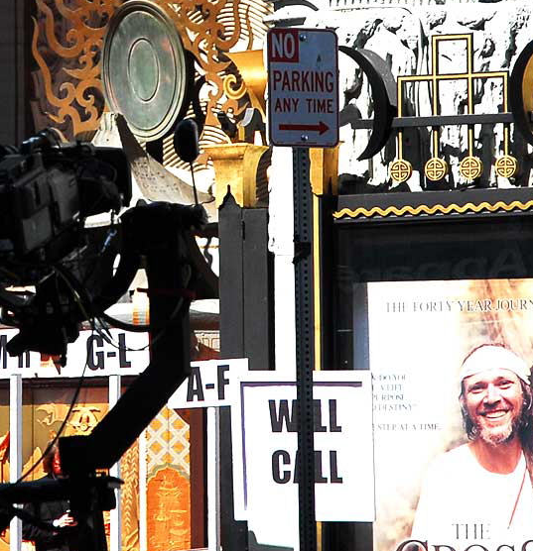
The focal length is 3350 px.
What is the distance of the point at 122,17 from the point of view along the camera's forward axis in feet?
85.3

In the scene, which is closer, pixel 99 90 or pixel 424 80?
pixel 424 80

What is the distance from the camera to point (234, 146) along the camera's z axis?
826 inches

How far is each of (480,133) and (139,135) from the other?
6.85m

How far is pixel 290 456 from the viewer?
18.1m

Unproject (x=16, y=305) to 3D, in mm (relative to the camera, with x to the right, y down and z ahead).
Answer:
(-812, 98, 10882)

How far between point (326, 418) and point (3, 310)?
7102mm

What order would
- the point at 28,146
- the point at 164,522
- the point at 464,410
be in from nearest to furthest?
the point at 28,146 < the point at 464,410 < the point at 164,522

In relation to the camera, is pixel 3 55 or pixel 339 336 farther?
pixel 3 55

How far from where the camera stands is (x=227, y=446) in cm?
2099

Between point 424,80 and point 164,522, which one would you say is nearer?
point 424,80

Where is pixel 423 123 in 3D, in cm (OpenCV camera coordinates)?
(90, -88, 1935)

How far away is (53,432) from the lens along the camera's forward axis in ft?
85.9

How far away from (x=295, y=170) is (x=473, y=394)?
286 inches

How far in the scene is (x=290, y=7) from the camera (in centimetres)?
2110

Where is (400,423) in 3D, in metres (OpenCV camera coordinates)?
(0.77, 0.85, 19.22)

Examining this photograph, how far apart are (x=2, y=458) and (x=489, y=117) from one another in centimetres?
813

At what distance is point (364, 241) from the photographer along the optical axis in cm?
1950

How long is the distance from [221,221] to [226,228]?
94mm

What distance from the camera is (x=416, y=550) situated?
62.8ft

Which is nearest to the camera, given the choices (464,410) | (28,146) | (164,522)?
(28,146)

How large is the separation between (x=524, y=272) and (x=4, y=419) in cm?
825

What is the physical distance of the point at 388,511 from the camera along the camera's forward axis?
19232 mm
